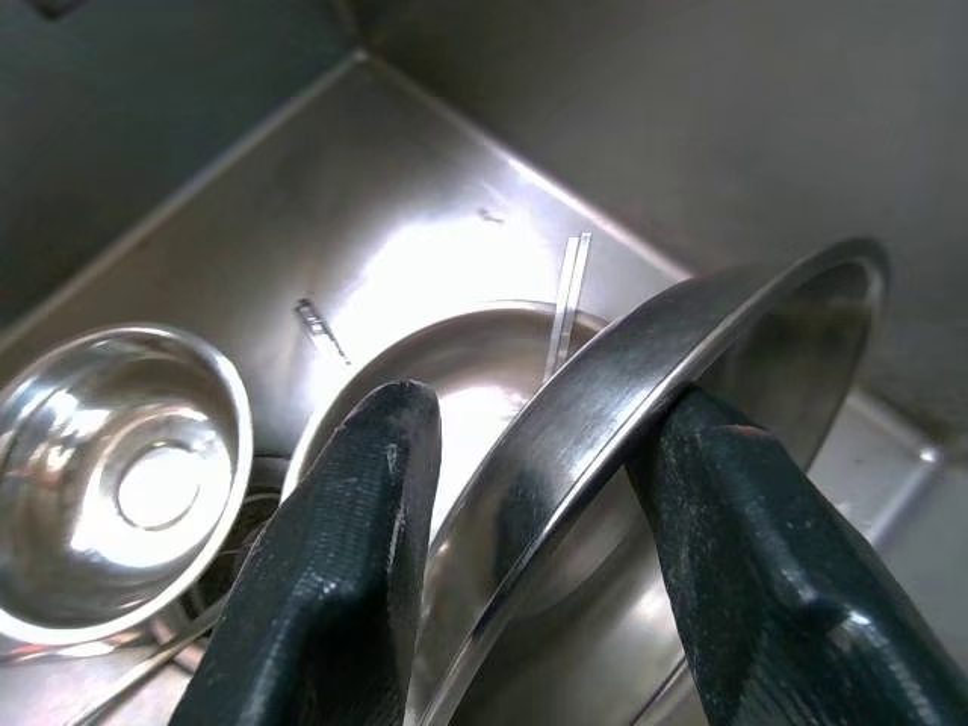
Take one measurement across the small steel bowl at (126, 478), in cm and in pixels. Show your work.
Physical size ~ 14.1 cm
Opposite edges: (126, 327), (126, 628)
Apparent size = 628 - 327 = 301 px
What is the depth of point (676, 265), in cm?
31.3
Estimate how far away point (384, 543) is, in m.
0.06
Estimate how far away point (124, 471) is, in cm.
31.9
